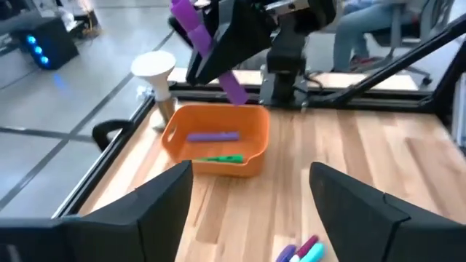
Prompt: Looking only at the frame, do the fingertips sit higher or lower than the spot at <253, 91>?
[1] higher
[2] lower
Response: 2

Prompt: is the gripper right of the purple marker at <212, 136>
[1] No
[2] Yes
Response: 2

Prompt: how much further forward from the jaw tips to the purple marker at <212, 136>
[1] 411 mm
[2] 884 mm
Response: 1

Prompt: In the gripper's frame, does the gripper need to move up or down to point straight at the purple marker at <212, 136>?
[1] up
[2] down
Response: 2

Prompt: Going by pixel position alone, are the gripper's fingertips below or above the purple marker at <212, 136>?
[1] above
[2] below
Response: 2

